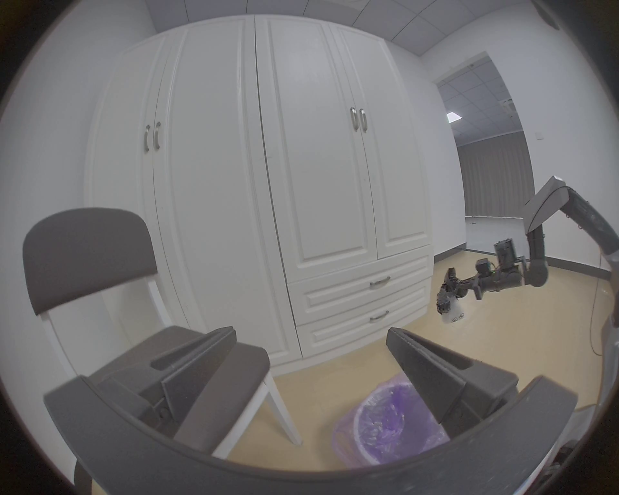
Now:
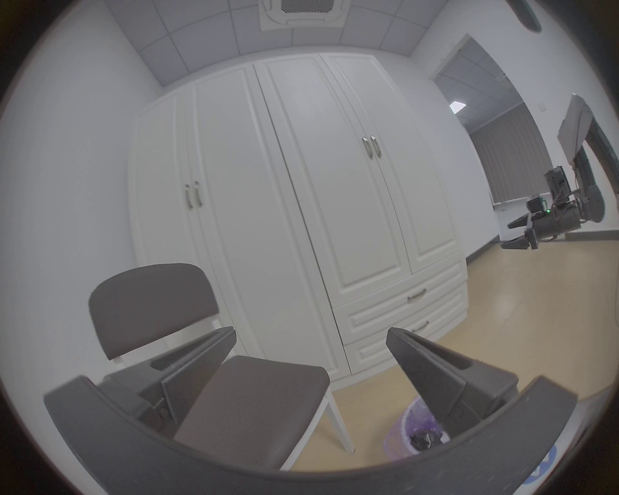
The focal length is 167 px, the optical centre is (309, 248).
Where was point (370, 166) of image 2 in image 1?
[353, 137]
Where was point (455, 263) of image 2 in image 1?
[423, 256]
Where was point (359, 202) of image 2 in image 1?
[334, 172]
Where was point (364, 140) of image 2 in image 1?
[352, 111]
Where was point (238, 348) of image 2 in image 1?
[177, 316]
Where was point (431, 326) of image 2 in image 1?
[390, 316]
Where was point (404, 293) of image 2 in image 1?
[367, 277]
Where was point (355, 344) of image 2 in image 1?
[309, 326]
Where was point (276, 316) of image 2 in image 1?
[223, 285]
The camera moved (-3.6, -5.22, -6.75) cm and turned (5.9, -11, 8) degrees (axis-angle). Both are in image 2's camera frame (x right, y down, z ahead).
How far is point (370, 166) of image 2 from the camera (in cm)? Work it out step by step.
In image 1: (353, 137)
Lens distortion: too large to triangulate
Depth by eye ≈ 66.2 cm
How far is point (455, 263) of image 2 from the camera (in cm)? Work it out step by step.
In image 1: (423, 256)
Lens distortion: too large to triangulate
Depth by eye ≈ 70.5 cm
